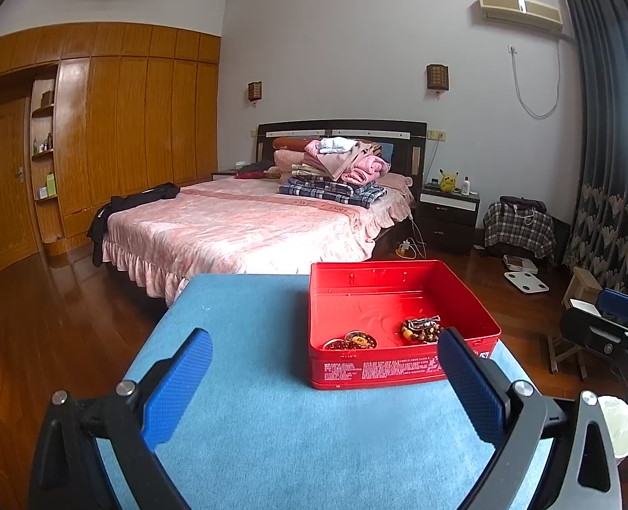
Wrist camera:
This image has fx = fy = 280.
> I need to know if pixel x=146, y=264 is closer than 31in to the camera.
no
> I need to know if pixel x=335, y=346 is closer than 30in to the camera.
yes
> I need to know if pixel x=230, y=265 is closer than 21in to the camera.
no
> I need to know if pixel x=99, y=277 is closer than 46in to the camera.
no
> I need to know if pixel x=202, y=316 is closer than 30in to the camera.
yes
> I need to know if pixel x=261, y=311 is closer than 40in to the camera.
yes
